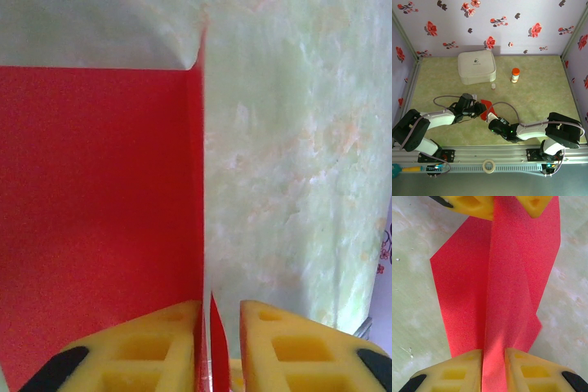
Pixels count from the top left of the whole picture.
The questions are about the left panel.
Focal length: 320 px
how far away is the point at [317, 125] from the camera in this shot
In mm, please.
267

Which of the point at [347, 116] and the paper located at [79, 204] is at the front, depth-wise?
paper located at [79, 204]

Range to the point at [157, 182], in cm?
14.0

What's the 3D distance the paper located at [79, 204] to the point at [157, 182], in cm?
3.6

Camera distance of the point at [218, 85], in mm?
165

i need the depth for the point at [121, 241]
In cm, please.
13.1

